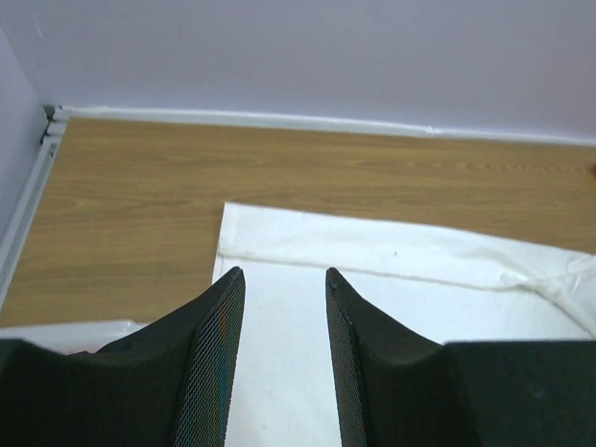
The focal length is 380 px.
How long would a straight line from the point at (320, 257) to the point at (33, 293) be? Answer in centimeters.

31.3 centimeters

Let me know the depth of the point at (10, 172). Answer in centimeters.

48.0 centimeters

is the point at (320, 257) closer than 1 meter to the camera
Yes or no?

Yes

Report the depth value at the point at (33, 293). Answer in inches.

15.2 inches

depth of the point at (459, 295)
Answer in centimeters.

46.1 centimeters

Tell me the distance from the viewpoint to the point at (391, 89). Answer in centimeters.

59.4 centimeters

